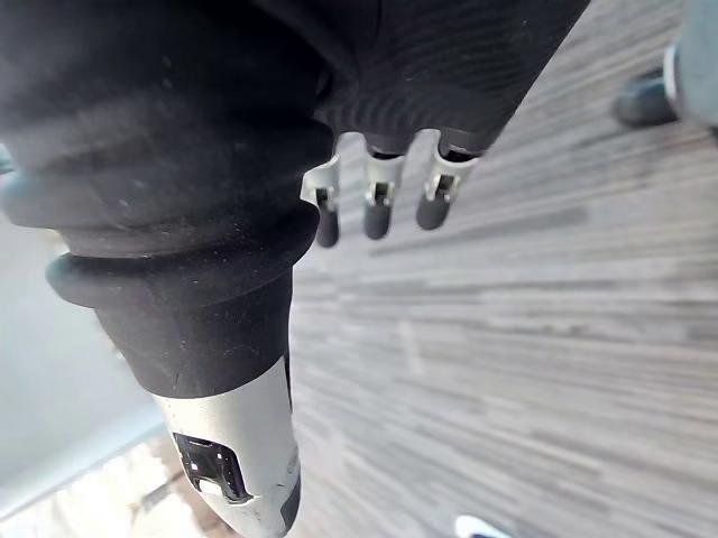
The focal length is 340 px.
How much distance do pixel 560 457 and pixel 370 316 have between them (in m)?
0.54

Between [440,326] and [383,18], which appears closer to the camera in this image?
[383,18]

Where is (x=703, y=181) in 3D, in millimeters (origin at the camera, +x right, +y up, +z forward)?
(422, 116, 409)

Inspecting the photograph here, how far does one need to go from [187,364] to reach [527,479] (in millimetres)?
967

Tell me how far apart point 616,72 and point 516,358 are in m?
0.49

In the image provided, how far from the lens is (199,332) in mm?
67

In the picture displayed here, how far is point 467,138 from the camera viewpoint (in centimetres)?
11.2

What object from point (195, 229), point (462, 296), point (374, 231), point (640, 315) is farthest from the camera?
point (462, 296)

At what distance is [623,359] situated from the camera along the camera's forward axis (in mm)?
549

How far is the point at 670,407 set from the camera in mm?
523

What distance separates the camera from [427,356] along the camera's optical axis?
883 mm

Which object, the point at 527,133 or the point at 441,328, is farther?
the point at 441,328

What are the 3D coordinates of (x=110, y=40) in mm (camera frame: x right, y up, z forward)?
(-31, 30, 44)

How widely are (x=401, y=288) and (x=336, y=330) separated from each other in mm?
389

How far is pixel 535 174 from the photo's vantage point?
54.1 centimetres

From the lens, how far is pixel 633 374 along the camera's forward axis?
1.791 ft

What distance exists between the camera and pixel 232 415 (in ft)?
0.25

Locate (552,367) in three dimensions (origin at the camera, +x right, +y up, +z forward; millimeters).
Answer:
(373, -168, 643)

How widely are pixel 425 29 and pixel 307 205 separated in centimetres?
4.3

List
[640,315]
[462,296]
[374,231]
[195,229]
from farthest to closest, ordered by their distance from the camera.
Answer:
[462,296]
[640,315]
[374,231]
[195,229]

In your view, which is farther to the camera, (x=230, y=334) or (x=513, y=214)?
(x=513, y=214)

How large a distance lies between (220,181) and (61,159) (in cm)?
2.4

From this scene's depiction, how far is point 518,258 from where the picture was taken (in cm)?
60.9
